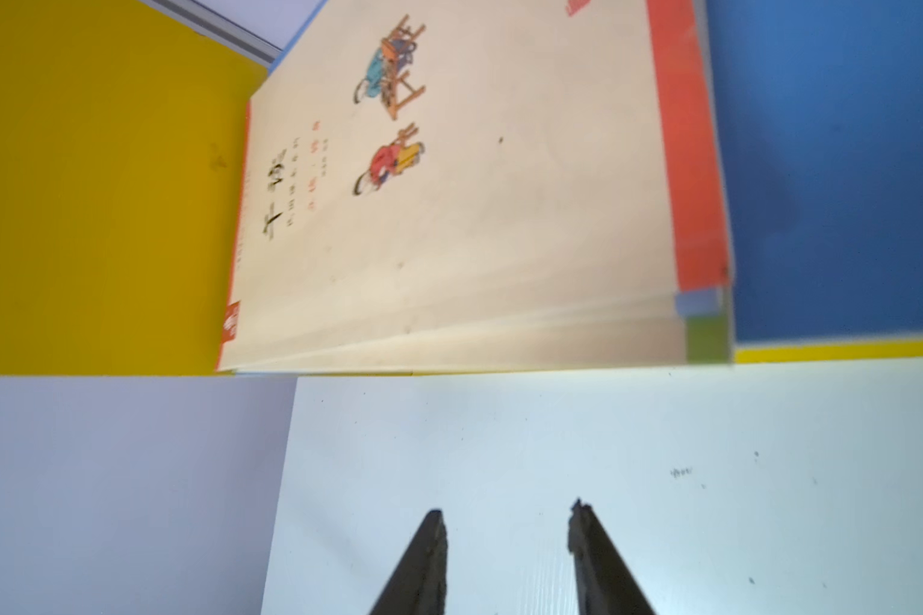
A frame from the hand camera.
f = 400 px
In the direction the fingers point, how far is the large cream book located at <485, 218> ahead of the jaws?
Looks like 1.7 in.
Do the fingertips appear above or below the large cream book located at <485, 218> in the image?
The fingertips appear below the large cream book located at <485, 218> in the image.
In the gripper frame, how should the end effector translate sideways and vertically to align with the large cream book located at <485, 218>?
It's 0.2 in to the left and 2.3 in up.
